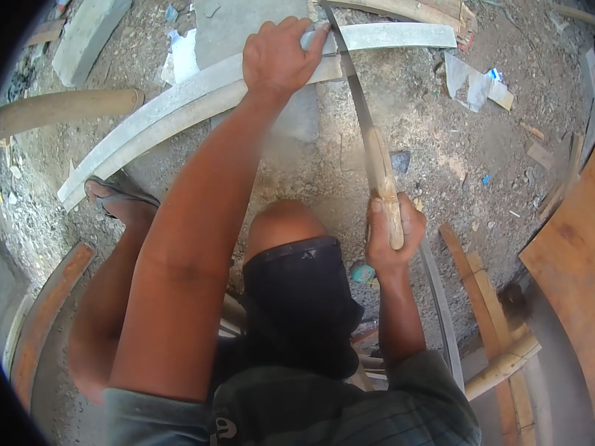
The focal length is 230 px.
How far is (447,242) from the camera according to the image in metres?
0.578

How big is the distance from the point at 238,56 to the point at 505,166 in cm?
83.0

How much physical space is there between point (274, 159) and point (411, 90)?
1.171ft

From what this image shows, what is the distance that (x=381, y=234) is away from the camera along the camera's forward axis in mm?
241

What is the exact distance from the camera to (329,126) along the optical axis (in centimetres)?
45.2

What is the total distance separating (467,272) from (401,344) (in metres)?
0.346

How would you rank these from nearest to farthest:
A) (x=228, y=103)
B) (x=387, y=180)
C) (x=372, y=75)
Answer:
(x=387, y=180)
(x=228, y=103)
(x=372, y=75)

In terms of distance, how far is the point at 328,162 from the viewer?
501 mm

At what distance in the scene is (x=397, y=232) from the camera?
0.240m

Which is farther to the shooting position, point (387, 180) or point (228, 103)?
point (228, 103)

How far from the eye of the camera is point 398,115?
442 millimetres

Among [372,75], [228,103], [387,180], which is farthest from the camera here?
[372,75]

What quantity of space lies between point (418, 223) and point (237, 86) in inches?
12.46

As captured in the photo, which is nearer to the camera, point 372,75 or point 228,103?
point 228,103

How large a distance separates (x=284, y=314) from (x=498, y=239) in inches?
36.25

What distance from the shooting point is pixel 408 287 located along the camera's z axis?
0.307 metres

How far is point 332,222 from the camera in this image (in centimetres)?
58.0

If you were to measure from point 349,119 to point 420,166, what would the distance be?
226 millimetres

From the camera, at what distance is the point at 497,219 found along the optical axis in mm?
627

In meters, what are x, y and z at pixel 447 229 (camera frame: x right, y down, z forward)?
(0.455, 0.019, 0.594)

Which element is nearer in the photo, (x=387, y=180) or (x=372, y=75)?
(x=387, y=180)

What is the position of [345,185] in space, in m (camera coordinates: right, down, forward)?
(0.112, -0.088, 0.529)

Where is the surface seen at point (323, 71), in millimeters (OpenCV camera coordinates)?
(31, -222, 279)
